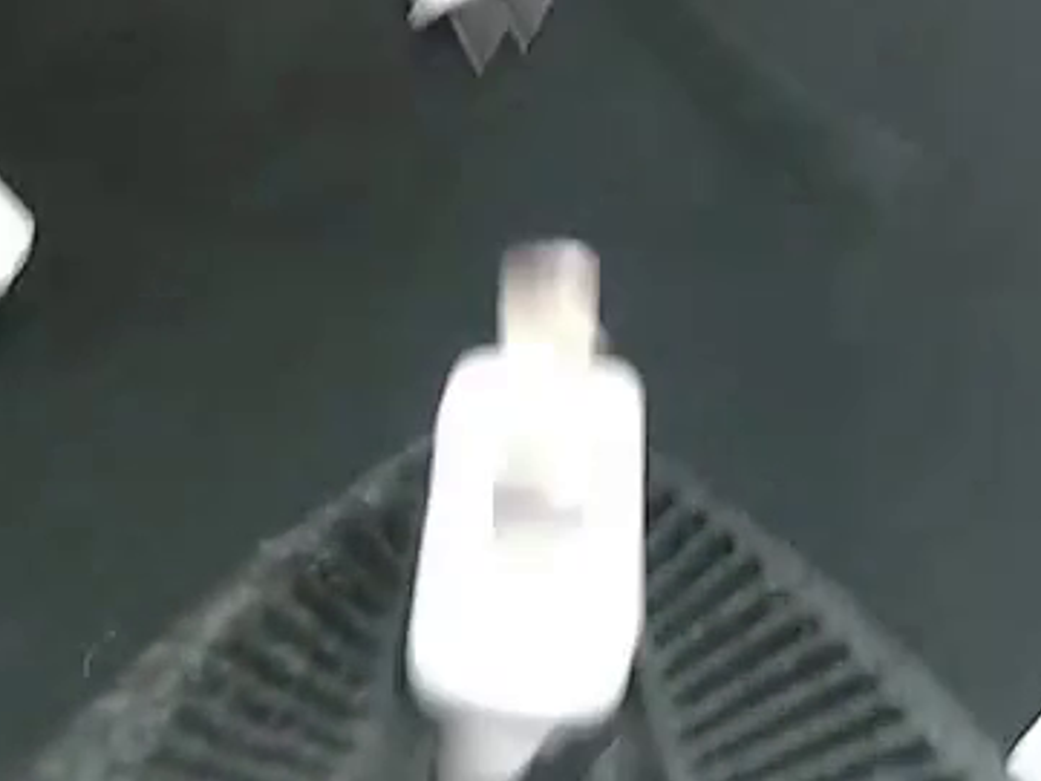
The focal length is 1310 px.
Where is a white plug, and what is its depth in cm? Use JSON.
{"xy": [534, 572], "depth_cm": 10.2}
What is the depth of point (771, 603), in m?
0.099
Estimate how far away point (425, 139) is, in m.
0.275
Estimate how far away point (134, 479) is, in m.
0.237
